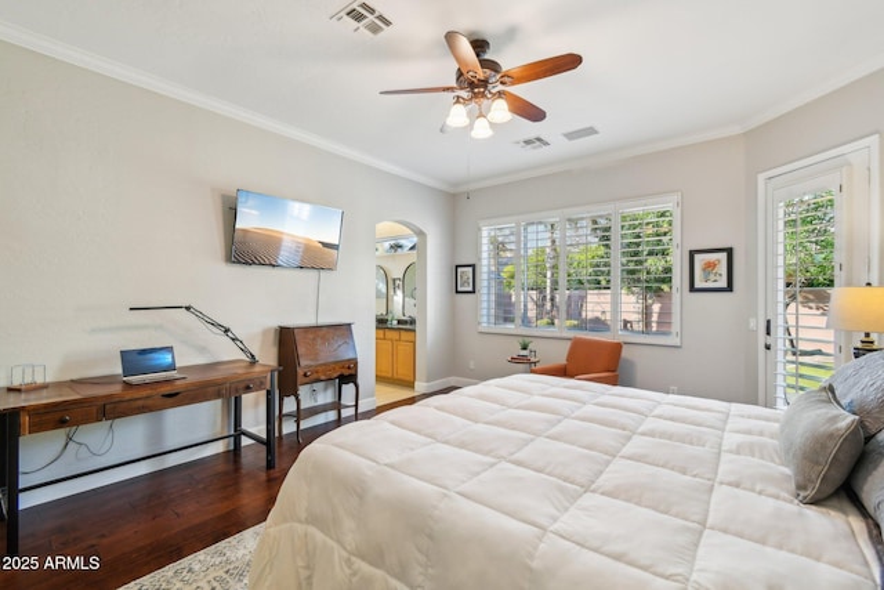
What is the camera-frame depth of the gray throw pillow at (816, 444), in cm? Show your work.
Edge pixels: (799, 394), (836, 490)
True size across the view ≈ 29.7 cm
Size in pixels = √((836 - 799)² + (490 - 394)²) = 103 px
Focal length ≈ 400 px
Distance from the camera = focal length · true size / size in pixels = 400 · 29.7 / 103 = 115.3 cm
